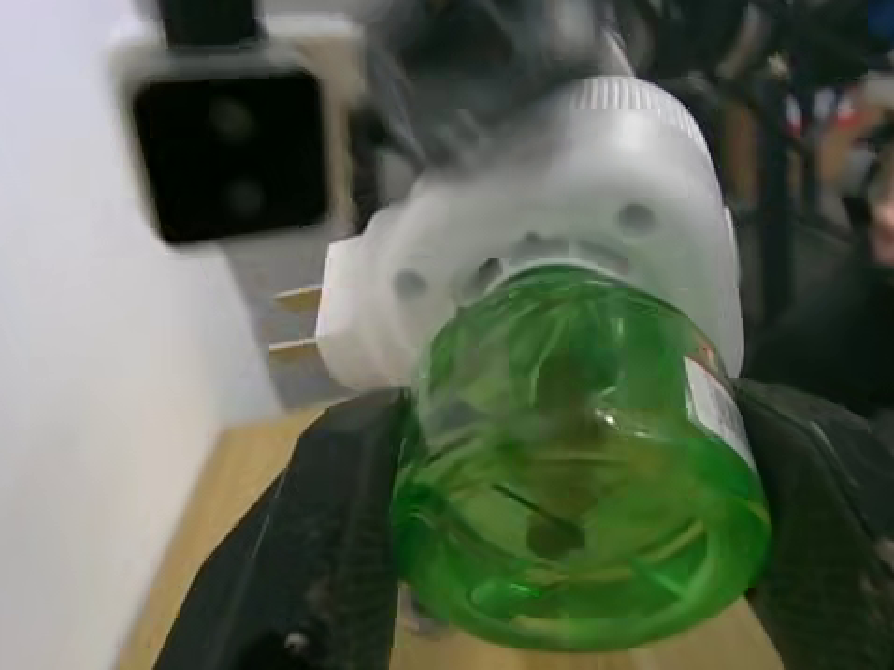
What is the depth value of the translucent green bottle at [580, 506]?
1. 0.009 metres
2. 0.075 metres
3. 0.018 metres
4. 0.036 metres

2

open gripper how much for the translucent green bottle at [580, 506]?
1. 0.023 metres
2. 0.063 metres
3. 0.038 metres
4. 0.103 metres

3

